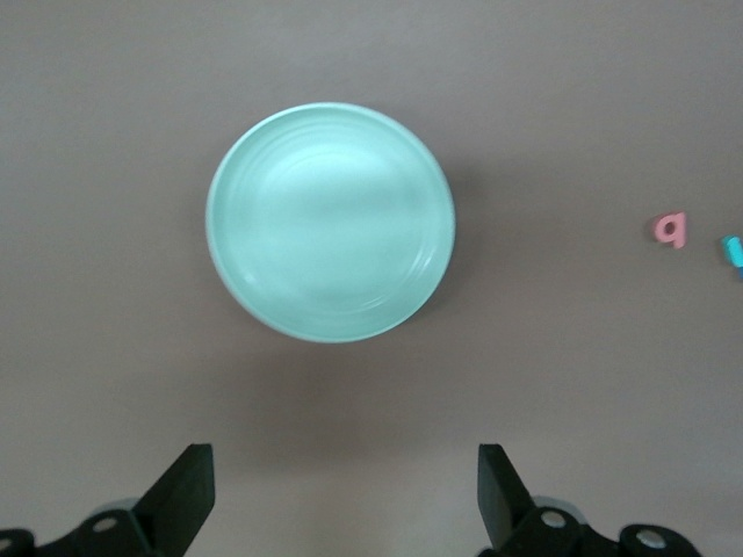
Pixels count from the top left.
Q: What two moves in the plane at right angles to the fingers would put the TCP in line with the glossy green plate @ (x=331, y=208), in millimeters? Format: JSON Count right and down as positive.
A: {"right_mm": -26, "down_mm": -106}
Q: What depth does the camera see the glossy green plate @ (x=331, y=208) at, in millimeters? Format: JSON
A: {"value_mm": 374}
